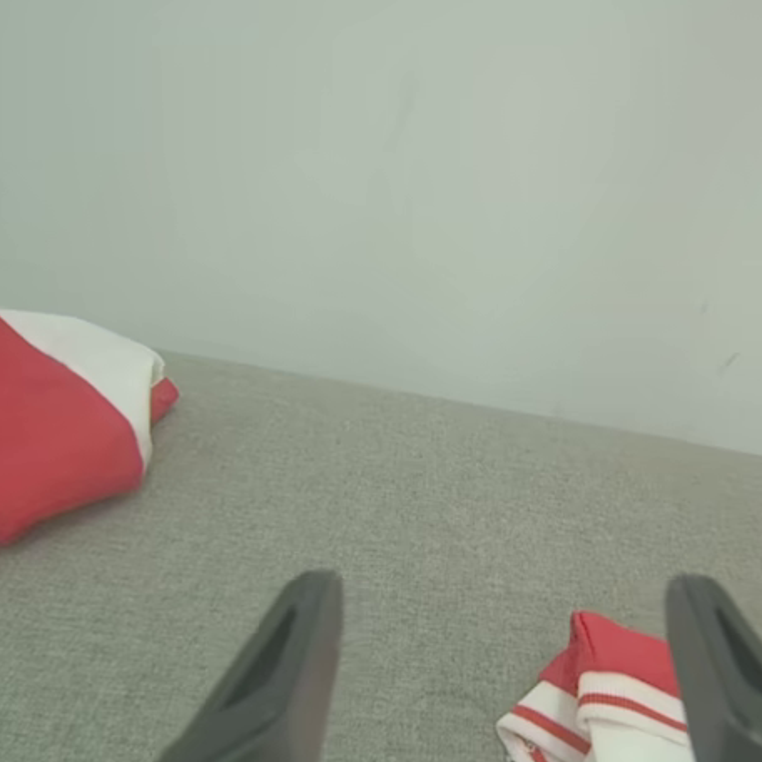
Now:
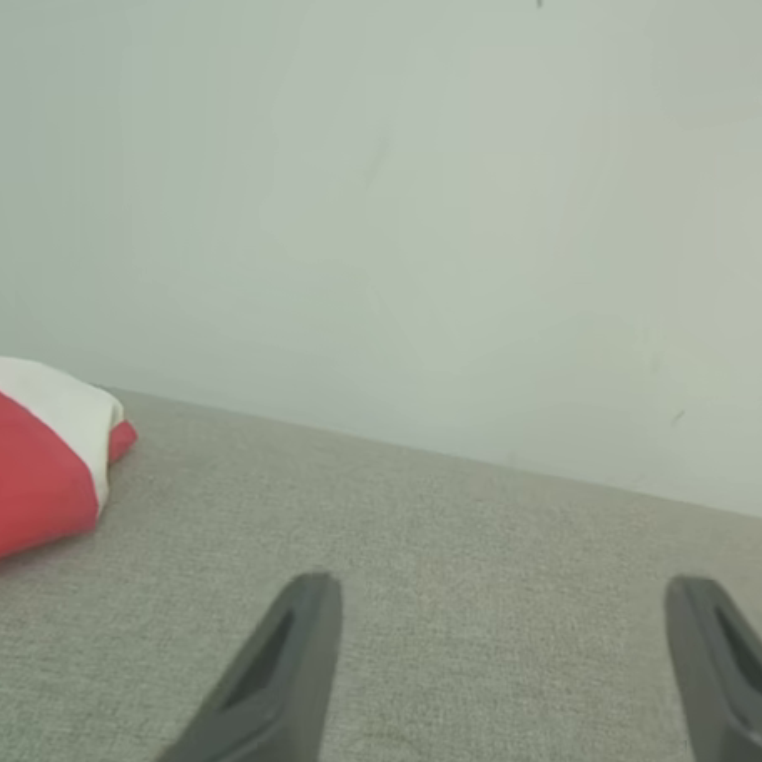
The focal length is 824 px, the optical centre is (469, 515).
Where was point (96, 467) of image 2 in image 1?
[139, 425]
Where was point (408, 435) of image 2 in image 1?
[450, 390]
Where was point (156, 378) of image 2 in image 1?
[193, 339]
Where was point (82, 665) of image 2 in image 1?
[134, 627]
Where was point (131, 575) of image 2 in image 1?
[179, 534]
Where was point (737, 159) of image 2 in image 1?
out of view
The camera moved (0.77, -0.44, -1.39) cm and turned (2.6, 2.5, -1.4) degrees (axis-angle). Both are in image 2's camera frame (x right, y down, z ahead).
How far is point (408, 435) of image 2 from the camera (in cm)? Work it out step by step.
In image 1: (450, 390)
Lens distortion: small
Without the rotation = (450, 390) rotated by (-2.6, -2.5, 1.4) degrees = (417, 427)
Shift in x = 417 - 408 = 9 px, too small to triangulate
Estimated depth ≈ 65.9 cm
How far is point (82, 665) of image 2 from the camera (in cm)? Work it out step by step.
In image 1: (134, 627)
Lens distortion: small
Without the rotation = (134, 627) rotated by (-2.6, -2.5, 1.4) degrees = (86, 659)
Shift in y = 659 - 665 = -6 px, too small to triangulate
Estimated depth ≈ 25.4 cm
